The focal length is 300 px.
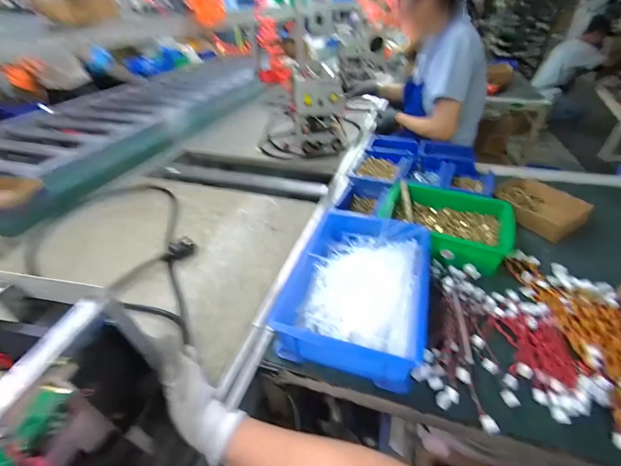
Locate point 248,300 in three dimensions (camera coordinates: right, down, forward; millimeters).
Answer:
(-114, 124, 561)

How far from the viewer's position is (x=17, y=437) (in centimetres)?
20.9

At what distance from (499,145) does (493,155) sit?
0.097 m

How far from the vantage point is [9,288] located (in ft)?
0.992

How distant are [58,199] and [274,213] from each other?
59.0cm

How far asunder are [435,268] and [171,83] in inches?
88.80

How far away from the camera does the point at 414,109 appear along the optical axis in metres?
1.177

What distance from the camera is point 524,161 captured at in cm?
175.0

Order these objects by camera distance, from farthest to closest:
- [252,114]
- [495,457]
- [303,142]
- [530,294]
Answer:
[252,114] → [303,142] → [495,457] → [530,294]

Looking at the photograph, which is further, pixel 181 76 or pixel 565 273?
pixel 181 76

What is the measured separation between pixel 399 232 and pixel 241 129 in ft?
2.994

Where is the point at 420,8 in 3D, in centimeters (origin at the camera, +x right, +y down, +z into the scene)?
(36.9, -75.0, 102.5)

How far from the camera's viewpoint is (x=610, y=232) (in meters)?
0.700

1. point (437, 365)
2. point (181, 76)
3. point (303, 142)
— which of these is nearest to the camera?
point (437, 365)

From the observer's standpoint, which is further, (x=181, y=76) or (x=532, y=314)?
(x=181, y=76)

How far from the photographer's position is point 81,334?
0.819 feet

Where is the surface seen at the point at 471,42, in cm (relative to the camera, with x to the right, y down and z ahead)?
(48.9, -57.5, 92.5)

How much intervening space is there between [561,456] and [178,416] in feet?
1.517

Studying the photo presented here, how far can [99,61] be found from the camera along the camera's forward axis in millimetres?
2041

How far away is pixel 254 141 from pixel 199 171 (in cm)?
23.8

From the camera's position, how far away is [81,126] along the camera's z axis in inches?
63.10

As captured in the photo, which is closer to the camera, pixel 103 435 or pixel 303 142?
pixel 103 435

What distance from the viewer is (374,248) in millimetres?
575
